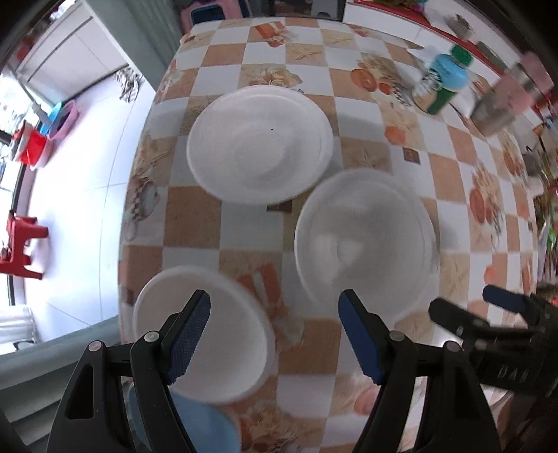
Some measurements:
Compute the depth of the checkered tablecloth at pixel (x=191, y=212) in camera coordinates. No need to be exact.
~227 mm
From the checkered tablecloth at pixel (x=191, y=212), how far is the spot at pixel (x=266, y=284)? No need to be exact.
~114 mm
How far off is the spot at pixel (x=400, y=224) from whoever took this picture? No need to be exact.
~197 mm
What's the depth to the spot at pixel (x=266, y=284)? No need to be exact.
~219 mm
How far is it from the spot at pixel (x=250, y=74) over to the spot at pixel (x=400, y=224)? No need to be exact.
~280 mm
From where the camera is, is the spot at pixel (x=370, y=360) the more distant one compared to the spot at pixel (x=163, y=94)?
no
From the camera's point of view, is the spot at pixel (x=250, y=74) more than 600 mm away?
no
